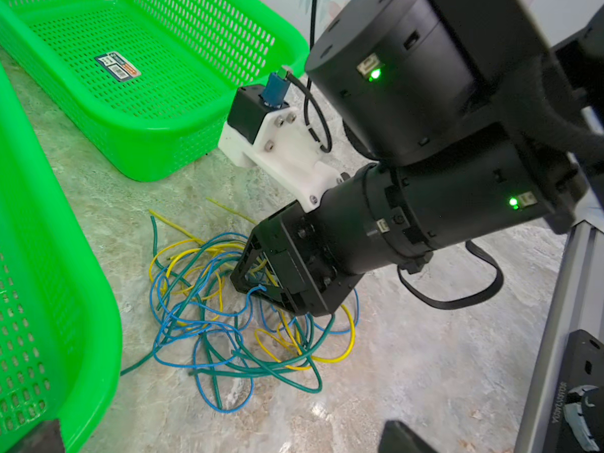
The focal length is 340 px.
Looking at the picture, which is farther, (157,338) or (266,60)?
(266,60)

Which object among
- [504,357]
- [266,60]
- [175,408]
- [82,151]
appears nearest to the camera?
[175,408]

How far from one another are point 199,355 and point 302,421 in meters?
0.09

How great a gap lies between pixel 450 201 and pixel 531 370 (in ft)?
0.92

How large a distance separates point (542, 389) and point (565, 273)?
17.3 centimetres

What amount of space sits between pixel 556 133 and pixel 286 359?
213 millimetres

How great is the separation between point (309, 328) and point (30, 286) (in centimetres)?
23.1

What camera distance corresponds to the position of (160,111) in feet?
1.26

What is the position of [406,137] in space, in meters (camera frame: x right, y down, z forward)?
(0.042, -0.035, 0.162)

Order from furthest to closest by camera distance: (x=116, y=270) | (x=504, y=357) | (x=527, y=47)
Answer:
(x=504, y=357)
(x=116, y=270)
(x=527, y=47)

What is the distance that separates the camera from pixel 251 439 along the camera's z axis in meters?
0.24

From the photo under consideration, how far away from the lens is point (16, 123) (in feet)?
0.62

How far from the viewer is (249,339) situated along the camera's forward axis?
0.28 meters

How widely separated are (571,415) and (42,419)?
42.5 centimetres

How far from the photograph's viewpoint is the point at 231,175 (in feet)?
1.21

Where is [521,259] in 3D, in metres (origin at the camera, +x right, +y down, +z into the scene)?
(0.249, 0.038, 0.475)

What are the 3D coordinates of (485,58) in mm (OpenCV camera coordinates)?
(63, -57, 146)

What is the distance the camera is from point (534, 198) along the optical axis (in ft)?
0.55

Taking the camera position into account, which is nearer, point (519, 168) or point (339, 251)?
point (519, 168)

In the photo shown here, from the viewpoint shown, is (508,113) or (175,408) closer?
(508,113)

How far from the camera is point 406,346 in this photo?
336 mm

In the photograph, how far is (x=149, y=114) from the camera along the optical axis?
0.37 m

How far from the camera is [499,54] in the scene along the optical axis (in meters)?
0.14
